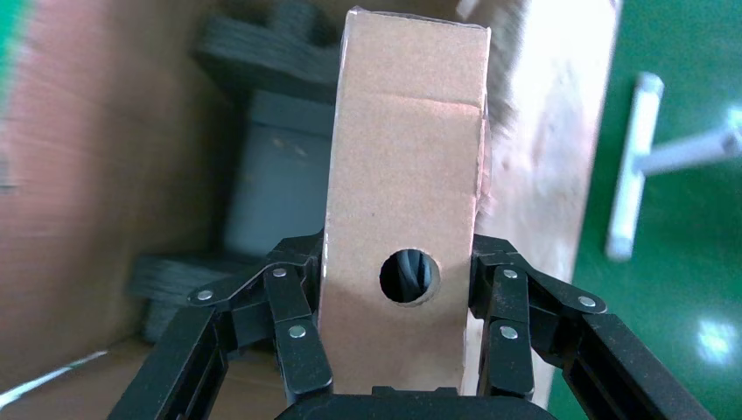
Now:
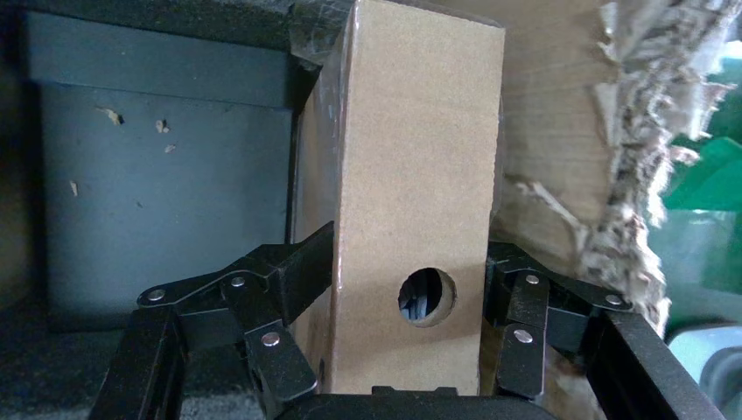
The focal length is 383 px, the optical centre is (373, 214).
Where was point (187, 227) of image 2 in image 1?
[292, 206]
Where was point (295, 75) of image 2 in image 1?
hidden
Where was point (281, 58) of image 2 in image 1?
hidden
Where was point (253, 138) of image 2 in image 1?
hidden
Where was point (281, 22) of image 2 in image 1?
hidden
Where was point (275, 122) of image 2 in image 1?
hidden
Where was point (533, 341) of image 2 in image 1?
on the gripper
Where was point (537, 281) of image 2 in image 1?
on the gripper
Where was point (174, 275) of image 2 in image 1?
[279, 235]
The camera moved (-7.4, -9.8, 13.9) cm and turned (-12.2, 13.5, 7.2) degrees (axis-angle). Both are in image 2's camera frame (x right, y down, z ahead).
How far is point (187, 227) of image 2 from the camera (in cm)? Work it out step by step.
Match in image 1: (292, 206)
Lens distortion: small
With the camera's turn undone = (292, 206) rotated by (12.2, -13.5, -7.2) degrees = (181, 136)
Shift in y = 136 - 227 = -91 px
Pixels from centre = 136 - 214 = -78 px
Depth = (focal length * move down - pixels from centre * move ahead) / shift = (383 * (-9.8) - (-78) * 13.9) / (-91) = (-3753.4 - (-1084.2)) / (-91) = -2669.2 / (-91) = 29.3 cm
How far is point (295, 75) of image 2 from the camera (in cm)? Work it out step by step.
Match in image 1: hidden, so can't triangulate
Depth by eye ≈ 28.6 cm
